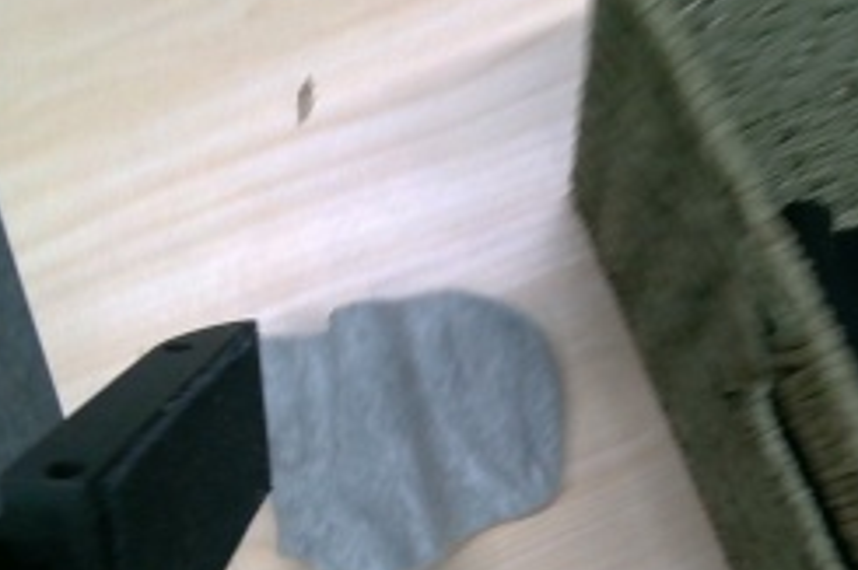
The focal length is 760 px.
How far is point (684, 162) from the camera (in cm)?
15.1
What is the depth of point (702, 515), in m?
0.243
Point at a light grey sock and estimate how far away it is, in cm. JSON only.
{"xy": [411, 396], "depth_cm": 24.1}
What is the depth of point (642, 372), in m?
0.250
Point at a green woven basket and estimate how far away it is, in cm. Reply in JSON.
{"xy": [793, 57], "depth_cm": 22.7}
